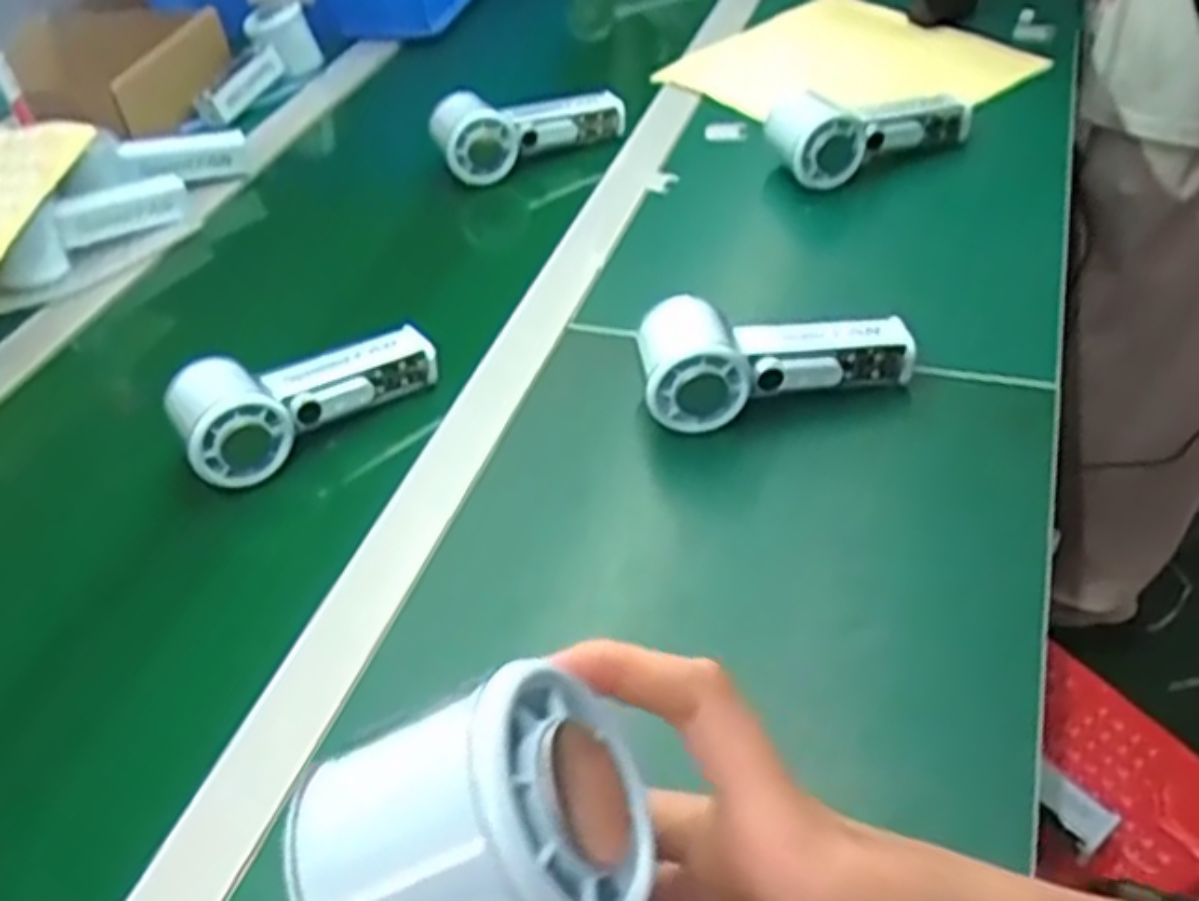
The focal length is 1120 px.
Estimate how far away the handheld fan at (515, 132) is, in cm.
88.0
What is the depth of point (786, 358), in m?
0.60
